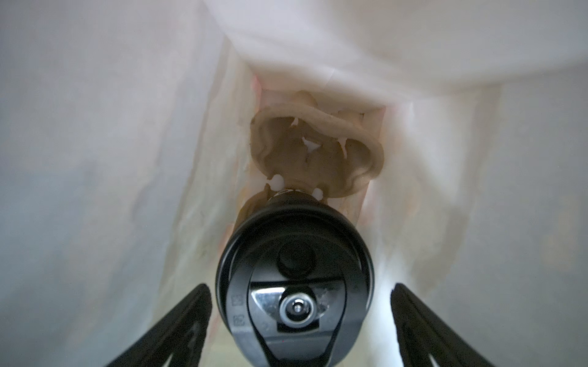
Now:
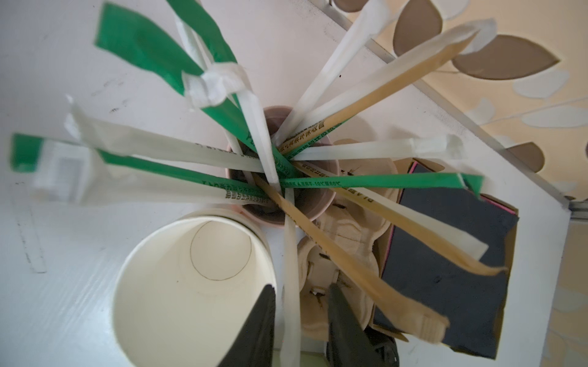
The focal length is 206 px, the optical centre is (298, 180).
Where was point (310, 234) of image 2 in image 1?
moved
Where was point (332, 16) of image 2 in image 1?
out of view
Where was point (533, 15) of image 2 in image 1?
out of view
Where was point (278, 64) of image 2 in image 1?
out of view
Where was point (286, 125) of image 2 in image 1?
out of view
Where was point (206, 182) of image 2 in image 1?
moved
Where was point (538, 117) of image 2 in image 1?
out of view
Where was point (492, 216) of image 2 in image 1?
out of view
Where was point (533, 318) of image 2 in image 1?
out of view
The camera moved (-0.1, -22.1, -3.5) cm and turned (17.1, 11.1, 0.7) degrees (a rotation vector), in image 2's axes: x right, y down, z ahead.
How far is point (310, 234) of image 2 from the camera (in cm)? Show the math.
In image 1: it moved, so can't triangulate
Estimated depth ≈ 11.4 cm
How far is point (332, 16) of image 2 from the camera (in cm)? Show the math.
In image 1: out of view, so can't triangulate
Estimated depth ≈ 33.5 cm
